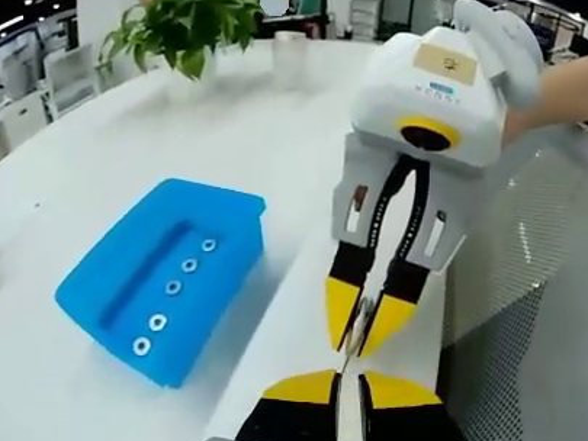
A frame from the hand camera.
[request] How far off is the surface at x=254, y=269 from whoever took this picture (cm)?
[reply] 26.7 cm
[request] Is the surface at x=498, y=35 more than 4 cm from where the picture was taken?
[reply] Yes
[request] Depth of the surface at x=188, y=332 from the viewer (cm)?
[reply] 18.7 cm
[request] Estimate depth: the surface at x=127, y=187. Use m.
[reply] 0.388 m
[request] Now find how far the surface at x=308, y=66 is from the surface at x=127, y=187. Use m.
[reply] 0.744 m
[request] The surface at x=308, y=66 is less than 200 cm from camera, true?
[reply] Yes
